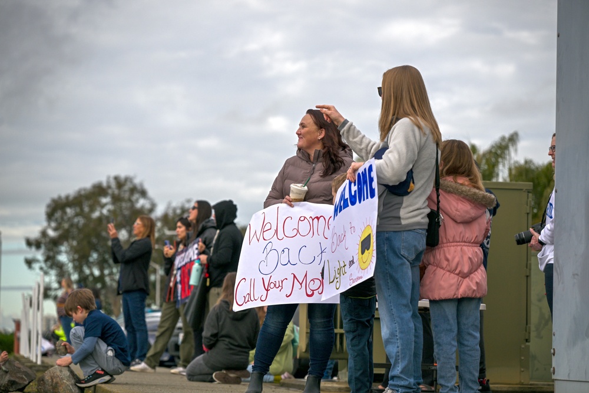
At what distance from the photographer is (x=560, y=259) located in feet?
12.9

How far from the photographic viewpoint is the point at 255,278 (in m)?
5.54

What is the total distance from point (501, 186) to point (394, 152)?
365 cm

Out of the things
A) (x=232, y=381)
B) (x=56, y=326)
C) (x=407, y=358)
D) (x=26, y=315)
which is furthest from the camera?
(x=56, y=326)

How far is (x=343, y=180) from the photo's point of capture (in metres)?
5.09

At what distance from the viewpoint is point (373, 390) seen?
18.4 ft

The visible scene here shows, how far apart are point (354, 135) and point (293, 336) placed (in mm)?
5609

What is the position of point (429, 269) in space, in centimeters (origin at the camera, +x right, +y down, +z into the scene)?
(83, 45, 491)

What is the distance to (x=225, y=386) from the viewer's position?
7535mm

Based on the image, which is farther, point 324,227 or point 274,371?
point 274,371

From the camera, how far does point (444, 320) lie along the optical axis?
16.0 ft

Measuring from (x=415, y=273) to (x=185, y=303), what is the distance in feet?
19.3

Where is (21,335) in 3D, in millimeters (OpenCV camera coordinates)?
(-5468, 2784, 16062)

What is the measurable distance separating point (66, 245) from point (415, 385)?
55055 mm

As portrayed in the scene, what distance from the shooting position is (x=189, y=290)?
9875 millimetres

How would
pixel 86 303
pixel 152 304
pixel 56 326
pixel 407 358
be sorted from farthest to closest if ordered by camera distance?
pixel 152 304 > pixel 56 326 > pixel 86 303 > pixel 407 358

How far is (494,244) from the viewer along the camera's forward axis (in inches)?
304

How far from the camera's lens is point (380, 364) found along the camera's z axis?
705cm

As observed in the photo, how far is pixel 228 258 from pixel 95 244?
48478 millimetres

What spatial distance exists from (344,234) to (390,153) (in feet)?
2.26

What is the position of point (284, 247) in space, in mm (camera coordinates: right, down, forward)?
(-71, 352, 5516)

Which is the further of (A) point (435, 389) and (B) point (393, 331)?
(A) point (435, 389)
